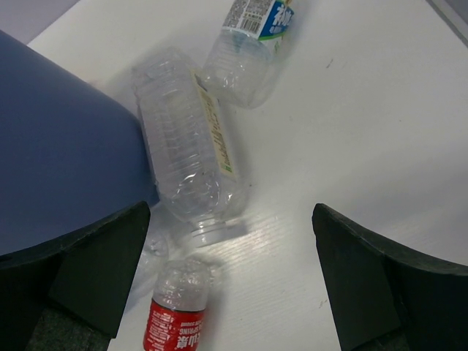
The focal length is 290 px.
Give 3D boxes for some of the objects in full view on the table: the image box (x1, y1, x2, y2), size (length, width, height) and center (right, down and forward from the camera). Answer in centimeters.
- clear plastic bottle: [133, 48, 238, 246], [22.4, 8.0, 7.1], [-5.0, -3.1, 34.8] cm

